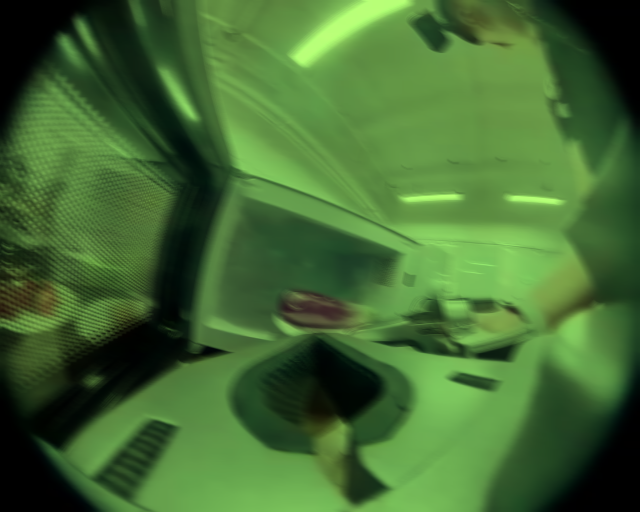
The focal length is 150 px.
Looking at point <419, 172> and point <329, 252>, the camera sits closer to point <329, 252>.
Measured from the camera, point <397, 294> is 25 cm away.
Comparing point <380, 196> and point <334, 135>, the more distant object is point <380, 196>.
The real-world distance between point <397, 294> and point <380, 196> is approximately 400 cm.
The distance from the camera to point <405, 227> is 377 cm.
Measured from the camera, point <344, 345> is 8 cm away.
